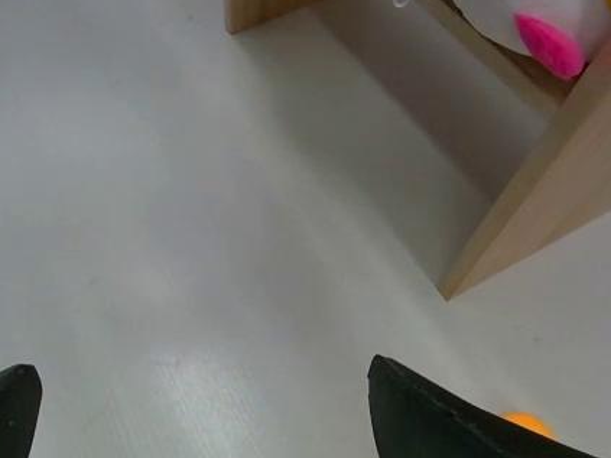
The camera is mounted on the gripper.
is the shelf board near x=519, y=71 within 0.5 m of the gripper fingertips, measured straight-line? yes
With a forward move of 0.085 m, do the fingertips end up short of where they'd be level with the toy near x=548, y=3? yes
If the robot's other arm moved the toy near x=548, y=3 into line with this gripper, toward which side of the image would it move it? left
